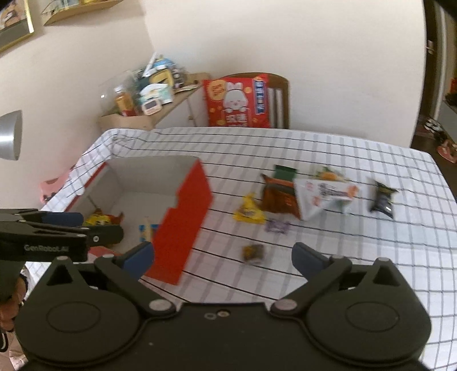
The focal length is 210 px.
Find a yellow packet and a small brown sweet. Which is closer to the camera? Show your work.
Yellow packet: pixel (248, 212), depth ~ 37.7 cm
Small brown sweet: pixel (253, 252), depth ~ 32.0 cm
Depths: 32.0 < 37.7
Closer to the camera: small brown sweet
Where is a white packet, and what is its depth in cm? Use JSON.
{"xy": [323, 193], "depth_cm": 33.5}
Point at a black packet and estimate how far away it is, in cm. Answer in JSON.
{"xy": [382, 199], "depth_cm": 32.1}
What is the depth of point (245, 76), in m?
1.031
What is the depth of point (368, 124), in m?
0.981
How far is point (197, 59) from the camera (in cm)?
107.7
